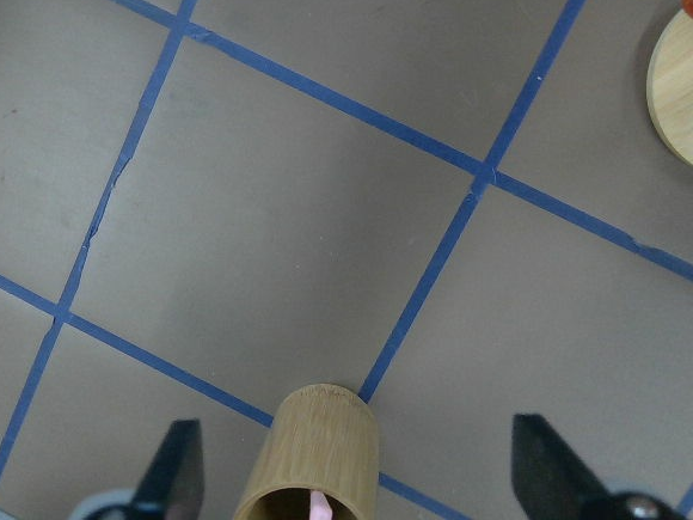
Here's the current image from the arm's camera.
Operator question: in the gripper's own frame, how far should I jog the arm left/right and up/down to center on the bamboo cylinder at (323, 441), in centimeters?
left by 0.6 / down by 8.8
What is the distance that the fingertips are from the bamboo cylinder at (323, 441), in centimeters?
18.9
